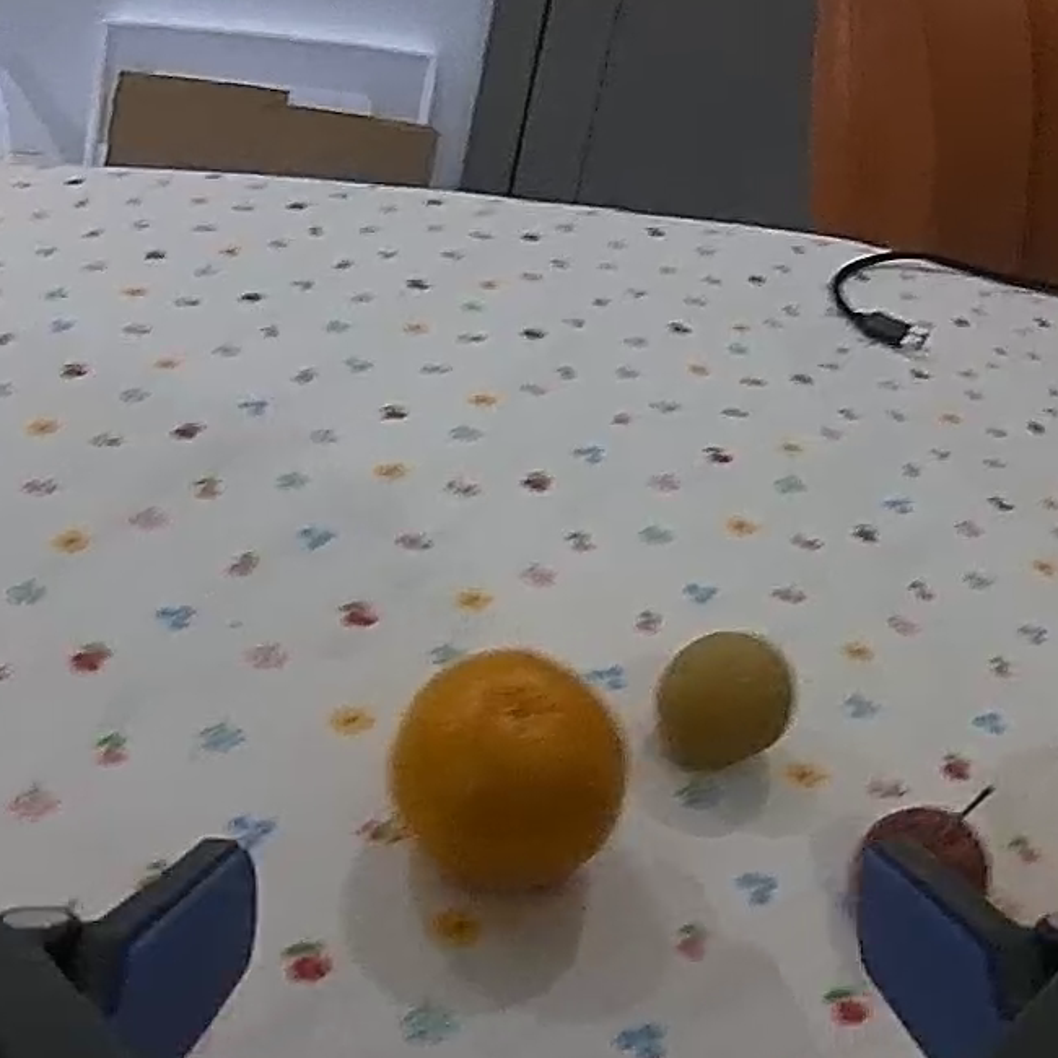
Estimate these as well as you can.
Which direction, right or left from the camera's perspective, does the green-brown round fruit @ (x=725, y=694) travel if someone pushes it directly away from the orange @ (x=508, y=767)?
right
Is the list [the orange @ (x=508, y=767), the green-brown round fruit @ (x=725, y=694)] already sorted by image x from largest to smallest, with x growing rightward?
no
